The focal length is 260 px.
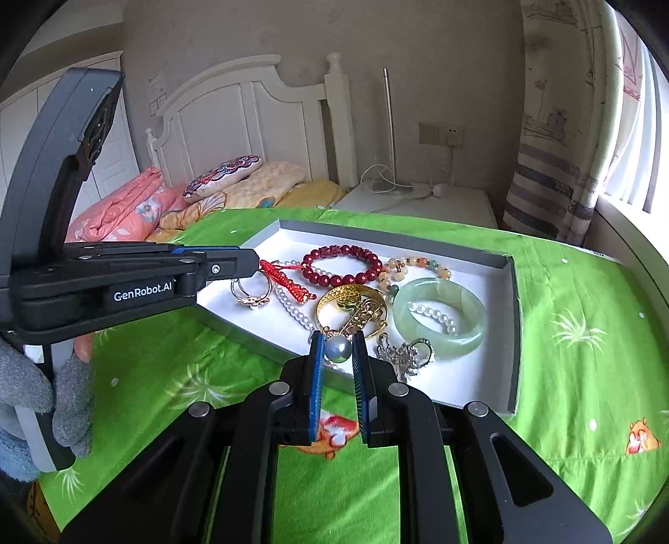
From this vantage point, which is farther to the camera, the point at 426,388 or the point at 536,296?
the point at 536,296

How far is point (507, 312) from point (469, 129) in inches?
34.24

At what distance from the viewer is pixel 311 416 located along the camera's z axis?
2.68 inches

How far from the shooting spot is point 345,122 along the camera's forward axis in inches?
34.33

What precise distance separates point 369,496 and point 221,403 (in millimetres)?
123

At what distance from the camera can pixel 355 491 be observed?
10.9 cm

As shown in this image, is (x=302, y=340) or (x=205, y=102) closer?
(x=302, y=340)

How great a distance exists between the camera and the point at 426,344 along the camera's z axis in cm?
15.8

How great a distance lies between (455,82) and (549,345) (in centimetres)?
93.1

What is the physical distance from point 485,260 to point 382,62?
0.914 metres

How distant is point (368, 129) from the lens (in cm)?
89.9

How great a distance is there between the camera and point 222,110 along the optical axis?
3.333 ft

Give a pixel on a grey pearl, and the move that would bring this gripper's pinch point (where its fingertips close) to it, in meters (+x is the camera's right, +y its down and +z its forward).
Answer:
[340,345], offset (0.000, -0.004, -0.012)

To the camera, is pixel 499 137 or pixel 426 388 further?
pixel 499 137

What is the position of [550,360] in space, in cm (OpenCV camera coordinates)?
(17.5, 6.8, 14.8)

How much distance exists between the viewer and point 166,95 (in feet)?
3.599

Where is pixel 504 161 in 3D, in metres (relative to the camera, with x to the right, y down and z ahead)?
(0.628, -0.433, 0.749)

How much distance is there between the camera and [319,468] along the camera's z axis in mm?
123
